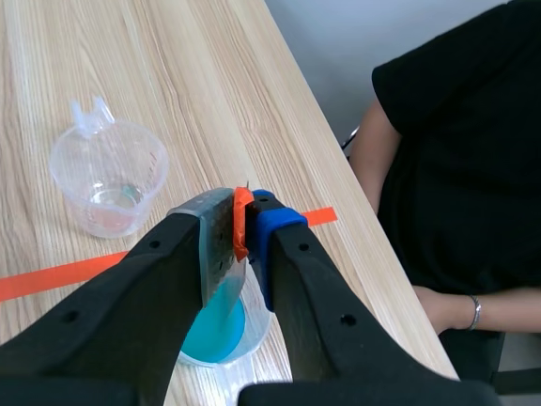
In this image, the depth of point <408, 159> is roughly 0.65 m.
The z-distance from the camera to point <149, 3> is 0.55 m.
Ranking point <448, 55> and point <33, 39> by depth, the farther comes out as point <448, 55>.
